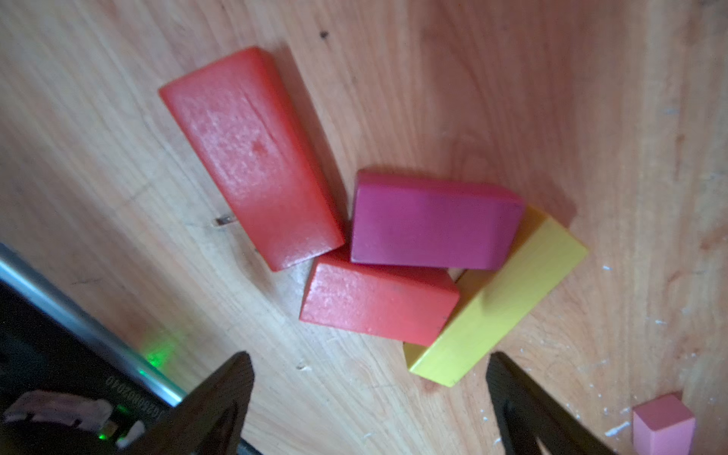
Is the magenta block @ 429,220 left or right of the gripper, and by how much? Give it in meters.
right by 0.022 meters
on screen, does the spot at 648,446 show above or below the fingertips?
below
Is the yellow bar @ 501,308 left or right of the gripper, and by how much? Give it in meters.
right by 0.058 meters
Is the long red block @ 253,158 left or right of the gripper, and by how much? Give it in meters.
left by 0.034 meters
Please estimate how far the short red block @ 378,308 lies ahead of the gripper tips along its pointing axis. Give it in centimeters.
~1.5 centimeters
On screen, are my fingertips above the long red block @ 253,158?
no
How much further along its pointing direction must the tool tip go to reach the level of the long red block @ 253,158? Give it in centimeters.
~1.4 centimeters
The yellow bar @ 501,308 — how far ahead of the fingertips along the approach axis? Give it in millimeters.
~21 millimeters
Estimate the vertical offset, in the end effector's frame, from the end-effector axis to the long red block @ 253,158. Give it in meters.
up by 0.069 meters
